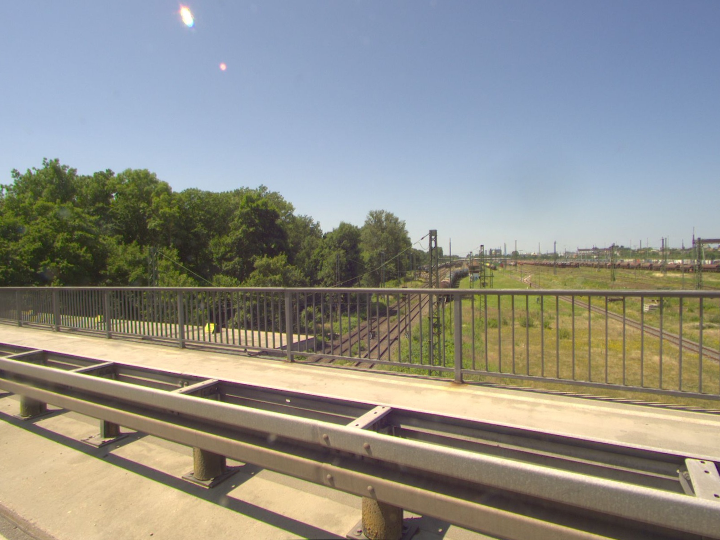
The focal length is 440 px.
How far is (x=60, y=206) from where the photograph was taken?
47028 millimetres

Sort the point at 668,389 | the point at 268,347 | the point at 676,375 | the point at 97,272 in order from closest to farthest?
1. the point at 268,347
2. the point at 668,389
3. the point at 676,375
4. the point at 97,272

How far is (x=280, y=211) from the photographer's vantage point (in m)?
75.3

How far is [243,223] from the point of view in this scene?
67.5 m

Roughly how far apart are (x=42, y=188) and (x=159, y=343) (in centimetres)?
6195

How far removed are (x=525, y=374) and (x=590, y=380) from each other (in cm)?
470

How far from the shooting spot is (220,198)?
72518 mm

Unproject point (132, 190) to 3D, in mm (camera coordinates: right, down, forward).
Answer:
(-32584, -10956, 61725)

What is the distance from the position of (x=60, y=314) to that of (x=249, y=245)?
60.6m

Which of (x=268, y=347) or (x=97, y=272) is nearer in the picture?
(x=268, y=347)

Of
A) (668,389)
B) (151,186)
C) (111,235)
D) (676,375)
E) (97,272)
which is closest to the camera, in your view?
(668,389)

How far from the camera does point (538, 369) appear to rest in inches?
1531

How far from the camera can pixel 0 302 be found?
12.1 metres

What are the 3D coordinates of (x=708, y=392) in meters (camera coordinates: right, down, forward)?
(23.99, 8.15, 31.63)

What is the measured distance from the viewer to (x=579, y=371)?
123 ft

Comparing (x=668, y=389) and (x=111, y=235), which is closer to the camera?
(x=668, y=389)

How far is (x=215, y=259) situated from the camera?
222ft

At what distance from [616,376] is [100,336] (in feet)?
125

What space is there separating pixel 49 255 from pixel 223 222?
34.4 metres

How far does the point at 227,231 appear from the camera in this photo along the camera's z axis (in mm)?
71050

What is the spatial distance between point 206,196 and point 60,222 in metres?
27.5

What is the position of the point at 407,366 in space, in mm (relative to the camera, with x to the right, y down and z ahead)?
(4171, 8284, 39551)

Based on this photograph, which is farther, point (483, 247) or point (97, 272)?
point (483, 247)
